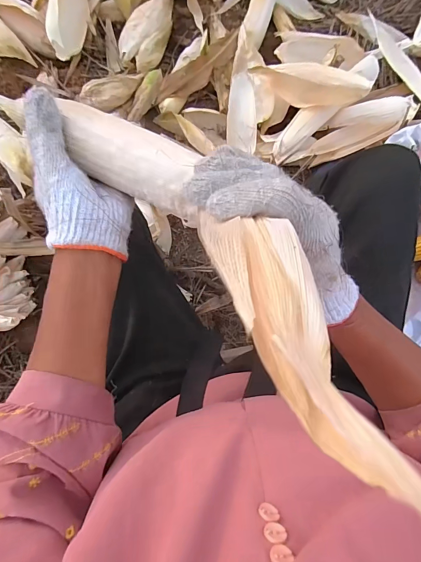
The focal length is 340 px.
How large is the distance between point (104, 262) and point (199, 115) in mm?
701

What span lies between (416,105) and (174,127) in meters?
0.564

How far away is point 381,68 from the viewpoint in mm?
820

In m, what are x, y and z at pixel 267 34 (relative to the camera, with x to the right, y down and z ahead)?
(0.145, -0.626, 0.864)

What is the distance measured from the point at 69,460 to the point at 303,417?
22.2 cm

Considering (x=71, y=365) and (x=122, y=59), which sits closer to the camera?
(x=71, y=365)

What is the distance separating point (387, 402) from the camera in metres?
0.283

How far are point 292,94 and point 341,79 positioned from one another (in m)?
0.145

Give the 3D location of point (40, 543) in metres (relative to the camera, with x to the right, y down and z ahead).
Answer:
(-0.108, 0.167, 0.216)

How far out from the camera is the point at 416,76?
77.9 cm

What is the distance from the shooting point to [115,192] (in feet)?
0.982

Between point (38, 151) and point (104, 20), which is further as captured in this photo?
point (104, 20)

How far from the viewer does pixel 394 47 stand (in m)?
0.799

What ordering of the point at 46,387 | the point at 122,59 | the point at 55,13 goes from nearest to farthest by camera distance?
1. the point at 46,387
2. the point at 55,13
3. the point at 122,59

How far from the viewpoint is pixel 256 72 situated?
0.791 m

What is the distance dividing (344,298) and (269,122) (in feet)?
2.299

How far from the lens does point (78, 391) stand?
27.5 centimetres

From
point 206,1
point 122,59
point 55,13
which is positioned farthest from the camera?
point 206,1

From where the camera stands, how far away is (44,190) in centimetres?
26.5

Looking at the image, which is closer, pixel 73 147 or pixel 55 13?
pixel 73 147

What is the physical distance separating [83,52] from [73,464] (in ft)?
3.080

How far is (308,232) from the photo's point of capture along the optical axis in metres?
0.208

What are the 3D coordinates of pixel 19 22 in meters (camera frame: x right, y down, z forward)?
(-0.460, -0.626, 0.823)
